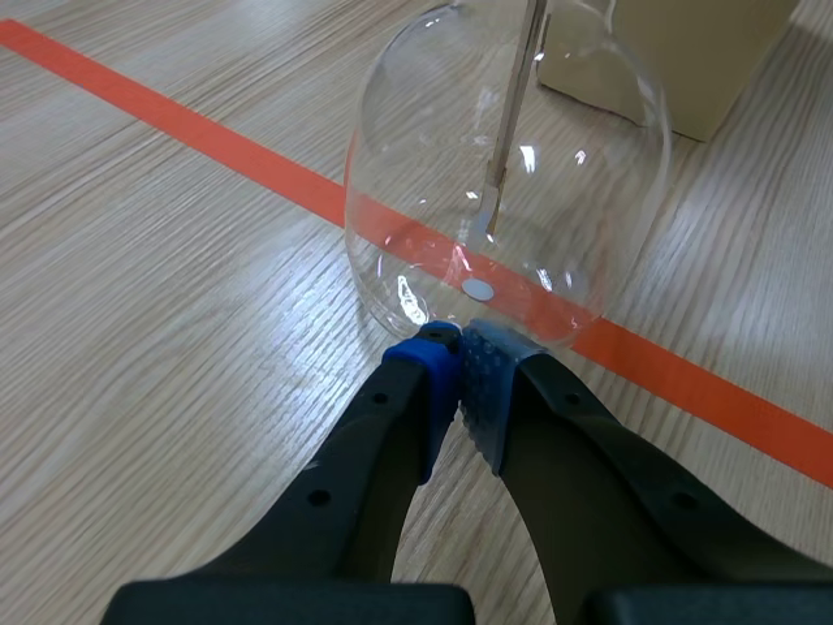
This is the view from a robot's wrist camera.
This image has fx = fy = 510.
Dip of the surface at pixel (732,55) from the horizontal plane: 88°
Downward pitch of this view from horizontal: 55°
